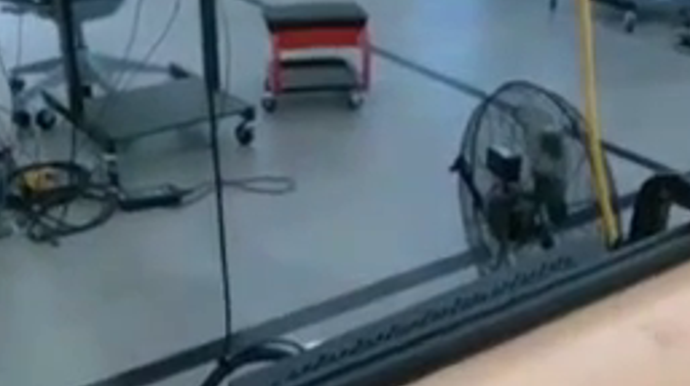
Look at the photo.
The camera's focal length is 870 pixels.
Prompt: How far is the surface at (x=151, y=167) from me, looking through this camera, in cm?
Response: 292.8 centimetres

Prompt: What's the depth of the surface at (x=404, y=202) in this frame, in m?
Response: 2.723 metres

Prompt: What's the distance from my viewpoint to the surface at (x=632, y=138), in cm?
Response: 323.4 centimetres

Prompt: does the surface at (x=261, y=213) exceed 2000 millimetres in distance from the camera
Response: Yes

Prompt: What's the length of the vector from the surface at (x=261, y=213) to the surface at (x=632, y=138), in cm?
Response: 144.8 centimetres

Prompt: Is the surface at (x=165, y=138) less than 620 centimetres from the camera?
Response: Yes

